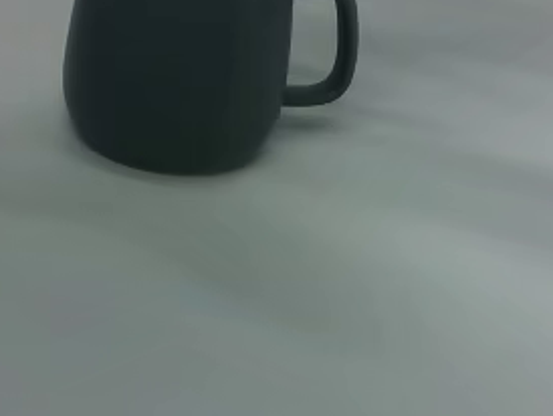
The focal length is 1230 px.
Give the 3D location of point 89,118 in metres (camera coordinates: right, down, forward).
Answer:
(-0.075, -0.036, 0.490)

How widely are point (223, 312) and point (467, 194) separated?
151mm

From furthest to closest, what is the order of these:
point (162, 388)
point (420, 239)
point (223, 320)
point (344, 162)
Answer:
point (344, 162), point (420, 239), point (223, 320), point (162, 388)

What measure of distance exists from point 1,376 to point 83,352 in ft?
0.094

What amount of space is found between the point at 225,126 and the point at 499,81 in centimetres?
20.2

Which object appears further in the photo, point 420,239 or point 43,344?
point 420,239

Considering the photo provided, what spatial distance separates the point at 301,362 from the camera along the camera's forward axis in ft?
1.281

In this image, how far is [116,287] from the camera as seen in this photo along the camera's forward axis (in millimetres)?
409

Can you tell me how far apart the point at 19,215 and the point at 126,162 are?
6.2 centimetres

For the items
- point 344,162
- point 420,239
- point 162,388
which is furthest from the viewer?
point 344,162

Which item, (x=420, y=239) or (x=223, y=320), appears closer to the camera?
(x=223, y=320)

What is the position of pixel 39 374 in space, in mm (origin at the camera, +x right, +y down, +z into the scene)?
(-70, 50, 360)

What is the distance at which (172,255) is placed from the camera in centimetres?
43.4

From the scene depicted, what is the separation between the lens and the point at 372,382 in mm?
387

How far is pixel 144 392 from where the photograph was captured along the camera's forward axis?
0.362 metres

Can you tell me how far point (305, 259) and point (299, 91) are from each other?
0.122 m

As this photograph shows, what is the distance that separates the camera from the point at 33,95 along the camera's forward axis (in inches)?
20.84

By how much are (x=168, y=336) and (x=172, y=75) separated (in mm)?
121

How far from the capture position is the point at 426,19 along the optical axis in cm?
70.4

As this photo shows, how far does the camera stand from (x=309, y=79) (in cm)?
59.8

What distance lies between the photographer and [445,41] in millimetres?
678

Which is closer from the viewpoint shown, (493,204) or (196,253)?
(196,253)

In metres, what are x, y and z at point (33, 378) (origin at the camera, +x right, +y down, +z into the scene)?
(-0.072, 0.051, 0.358)
